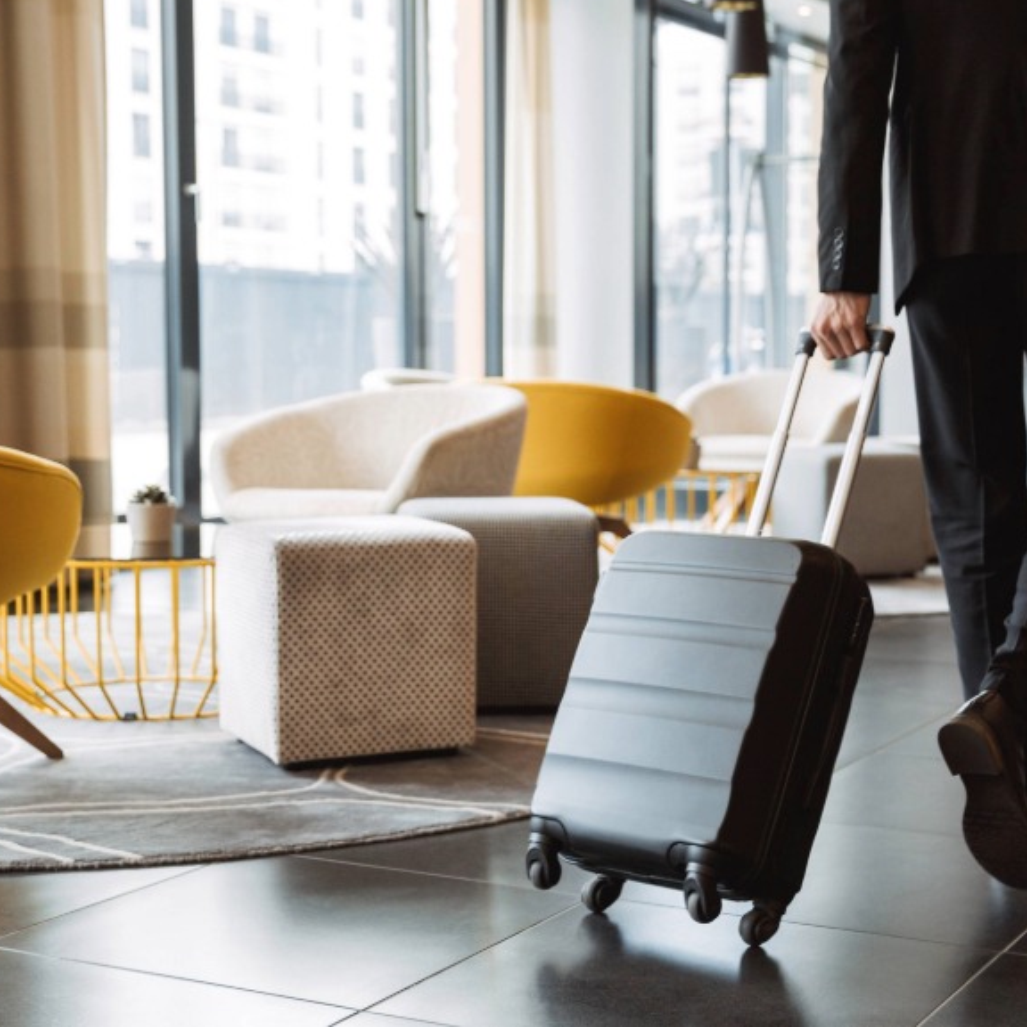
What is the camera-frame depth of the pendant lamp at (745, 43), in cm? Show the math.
Edges: (745, 9), (747, 79)
Real size across the view ≈ 27.4 cm
Size in pixels = √((747 - 745)² + (79 - 9)²) = 70 px
Focal length ≈ 1800 px
Distance = focal length · real size / size in pixels = 1800 · 27.4 / 70 = 704.6 cm
